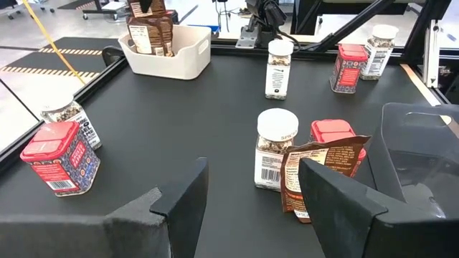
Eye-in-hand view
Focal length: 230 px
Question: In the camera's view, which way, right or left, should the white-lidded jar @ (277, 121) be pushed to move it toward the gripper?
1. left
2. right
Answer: 1. left

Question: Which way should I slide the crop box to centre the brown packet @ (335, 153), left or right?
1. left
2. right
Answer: 2. right

